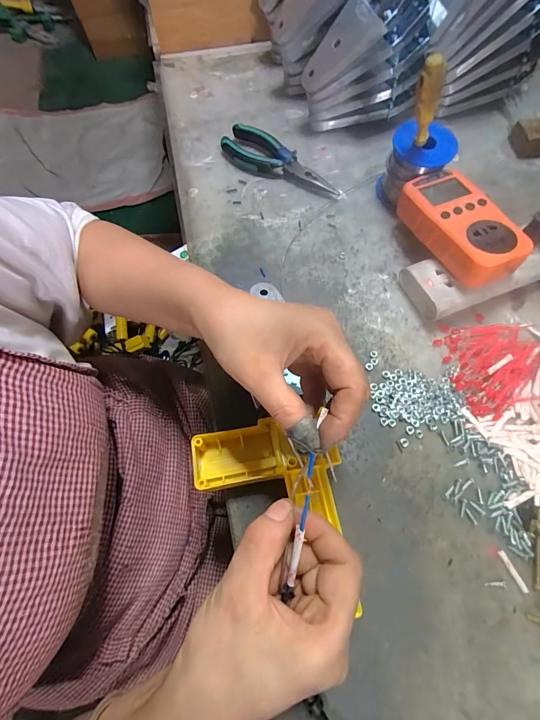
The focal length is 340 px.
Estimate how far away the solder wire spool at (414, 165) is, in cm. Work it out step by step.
Endpoints: (377, 195), (452, 131)
Real size ≈ 11.0 cm
Apparent size = √((452 − 377)² + (195 − 131)²) = 99 px
Distance = focal length × real size / apparent size = 340 × 11.0 / 99 = 37.8 cm
